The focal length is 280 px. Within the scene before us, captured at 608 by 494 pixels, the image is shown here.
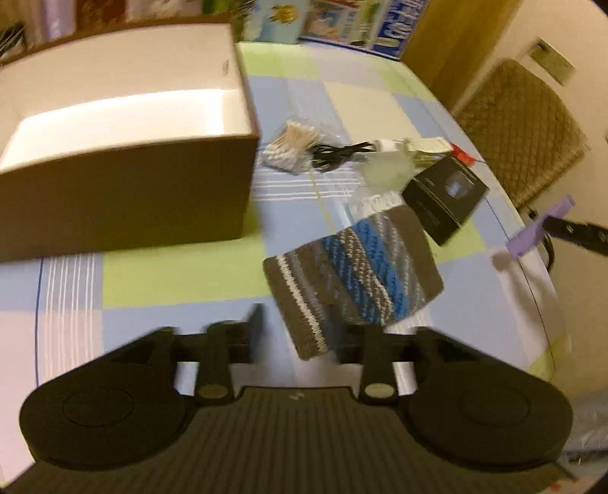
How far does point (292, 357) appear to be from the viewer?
20.8 centimetres

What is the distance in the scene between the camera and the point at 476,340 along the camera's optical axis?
0.253 metres

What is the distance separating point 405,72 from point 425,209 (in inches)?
19.21

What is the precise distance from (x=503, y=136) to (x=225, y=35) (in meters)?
0.899

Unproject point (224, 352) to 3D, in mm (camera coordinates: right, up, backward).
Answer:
(-22, -33, -79)

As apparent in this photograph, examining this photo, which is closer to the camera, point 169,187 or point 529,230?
point 169,187

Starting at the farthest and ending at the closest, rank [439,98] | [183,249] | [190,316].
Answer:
1. [439,98]
2. [183,249]
3. [190,316]

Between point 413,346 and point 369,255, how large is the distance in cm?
13.8

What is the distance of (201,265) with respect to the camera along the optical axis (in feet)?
0.751

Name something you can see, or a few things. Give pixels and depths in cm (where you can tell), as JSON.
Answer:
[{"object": "black carton", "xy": [445, 199], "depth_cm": 28.4}, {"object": "knitted sock", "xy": [353, 277], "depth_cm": 21.6}, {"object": "black cable", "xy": [338, 154]}, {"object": "brown cardboard box", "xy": [125, 182], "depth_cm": 14.8}, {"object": "tube", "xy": [540, 231], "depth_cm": 22.6}]

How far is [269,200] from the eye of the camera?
280mm

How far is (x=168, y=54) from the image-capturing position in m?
0.275

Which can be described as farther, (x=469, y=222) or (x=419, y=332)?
(x=469, y=222)

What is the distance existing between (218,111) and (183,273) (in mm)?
219

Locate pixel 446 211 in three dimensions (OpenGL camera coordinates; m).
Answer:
(0.162, 0.032, -0.278)

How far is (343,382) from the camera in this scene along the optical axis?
0.206 meters

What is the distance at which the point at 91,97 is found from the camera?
0.916 feet

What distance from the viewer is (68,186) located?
13.1 cm
